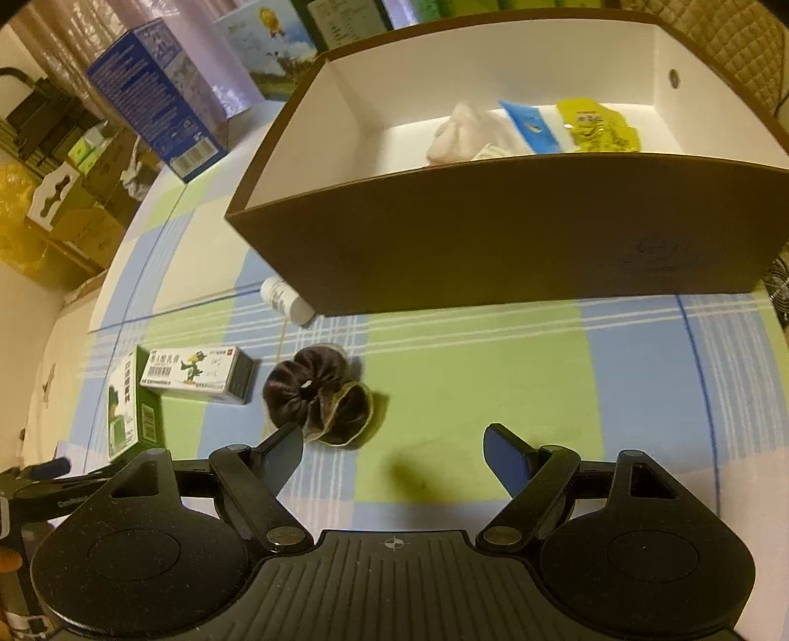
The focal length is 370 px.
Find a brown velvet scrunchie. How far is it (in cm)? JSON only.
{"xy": [315, 394], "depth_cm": 21.9}
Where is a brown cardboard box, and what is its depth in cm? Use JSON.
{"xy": [493, 236], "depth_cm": 17.7}
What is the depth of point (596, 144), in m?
0.251
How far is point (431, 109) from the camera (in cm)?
33.9
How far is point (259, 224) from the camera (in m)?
0.185
